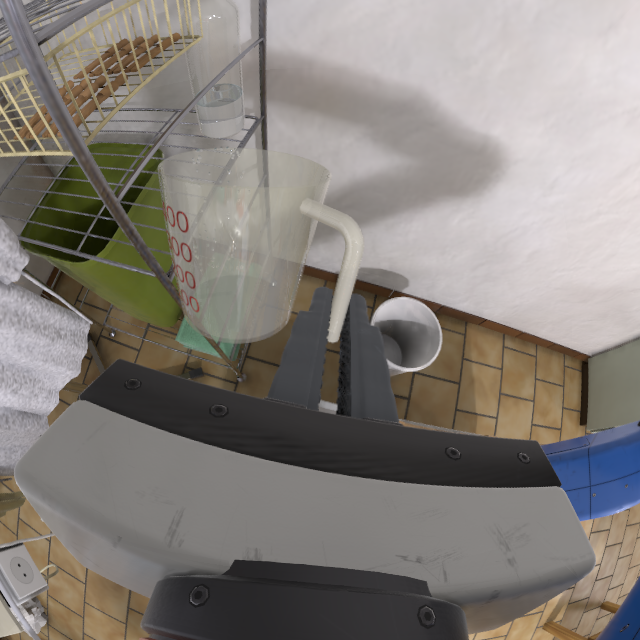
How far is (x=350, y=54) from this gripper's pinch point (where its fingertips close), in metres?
0.53

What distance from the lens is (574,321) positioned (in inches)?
40.22

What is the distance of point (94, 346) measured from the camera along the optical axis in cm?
105.7

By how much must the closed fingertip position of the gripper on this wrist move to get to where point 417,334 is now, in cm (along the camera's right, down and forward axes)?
(32.4, 5.8, 86.2)

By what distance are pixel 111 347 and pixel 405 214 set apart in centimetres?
117.6

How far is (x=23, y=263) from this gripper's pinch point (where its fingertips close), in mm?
493

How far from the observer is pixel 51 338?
1.515ft

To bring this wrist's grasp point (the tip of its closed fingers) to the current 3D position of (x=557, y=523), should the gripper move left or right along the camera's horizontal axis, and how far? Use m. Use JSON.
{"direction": "right", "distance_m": 0.044}

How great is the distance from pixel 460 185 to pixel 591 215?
364 millimetres

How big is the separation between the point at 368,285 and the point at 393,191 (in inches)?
20.32

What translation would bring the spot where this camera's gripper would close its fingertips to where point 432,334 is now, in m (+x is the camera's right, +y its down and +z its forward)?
(0.346, 0.054, 0.770)

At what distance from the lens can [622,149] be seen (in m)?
0.38

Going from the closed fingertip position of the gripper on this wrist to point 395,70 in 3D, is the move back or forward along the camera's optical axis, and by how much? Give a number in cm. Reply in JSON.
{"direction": "forward", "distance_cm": 24.3}

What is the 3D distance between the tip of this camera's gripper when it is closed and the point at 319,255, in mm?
954

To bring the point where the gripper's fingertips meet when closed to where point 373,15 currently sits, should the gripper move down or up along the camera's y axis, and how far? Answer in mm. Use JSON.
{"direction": "up", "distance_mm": 495}

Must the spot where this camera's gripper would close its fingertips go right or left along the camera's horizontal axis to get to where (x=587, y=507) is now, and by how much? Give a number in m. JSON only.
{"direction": "right", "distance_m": 0.266}

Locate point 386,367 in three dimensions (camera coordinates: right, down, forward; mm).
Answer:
(27, 19, 126)

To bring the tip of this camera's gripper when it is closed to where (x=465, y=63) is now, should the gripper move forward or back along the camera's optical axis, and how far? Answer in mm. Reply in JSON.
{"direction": "forward", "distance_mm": 184}

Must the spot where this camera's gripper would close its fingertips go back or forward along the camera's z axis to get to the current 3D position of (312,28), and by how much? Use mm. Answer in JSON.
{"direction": "forward", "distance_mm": 193}

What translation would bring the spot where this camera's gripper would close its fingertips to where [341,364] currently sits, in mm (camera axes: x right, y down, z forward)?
(-1, 29, -57)
